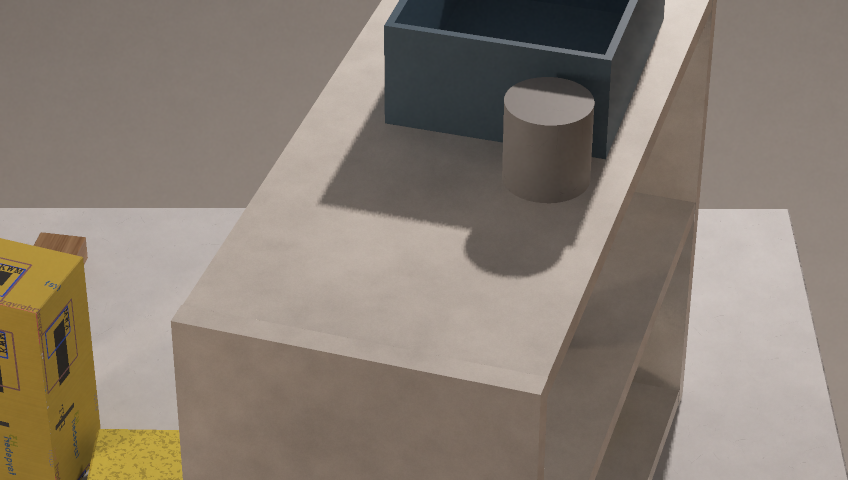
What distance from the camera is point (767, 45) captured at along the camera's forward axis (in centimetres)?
383.9

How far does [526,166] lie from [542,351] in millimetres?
154

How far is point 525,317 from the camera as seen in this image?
136.2 cm

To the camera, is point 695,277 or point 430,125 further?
point 695,277

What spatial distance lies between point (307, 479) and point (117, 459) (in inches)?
16.78

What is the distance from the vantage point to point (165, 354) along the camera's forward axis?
6.404 ft

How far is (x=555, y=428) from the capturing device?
61.68 inches

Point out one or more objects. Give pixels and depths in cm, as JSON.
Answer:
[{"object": "cylinder", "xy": [547, 139], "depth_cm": 142.8}]

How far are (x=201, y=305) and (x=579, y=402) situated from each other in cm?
32.9

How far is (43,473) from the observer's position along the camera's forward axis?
177.9 centimetres

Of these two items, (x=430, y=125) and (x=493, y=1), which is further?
(x=493, y=1)

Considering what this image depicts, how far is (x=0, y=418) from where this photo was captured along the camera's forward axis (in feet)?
5.777

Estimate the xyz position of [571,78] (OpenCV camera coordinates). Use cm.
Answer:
(9.2, -10.1, 146.9)

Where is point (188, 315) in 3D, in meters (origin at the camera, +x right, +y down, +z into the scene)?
(-0.137, 0.044, 1.362)

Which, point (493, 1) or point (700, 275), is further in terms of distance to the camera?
point (700, 275)

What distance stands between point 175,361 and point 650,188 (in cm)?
53.2

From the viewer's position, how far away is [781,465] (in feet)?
6.040

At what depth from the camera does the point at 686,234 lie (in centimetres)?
176.6
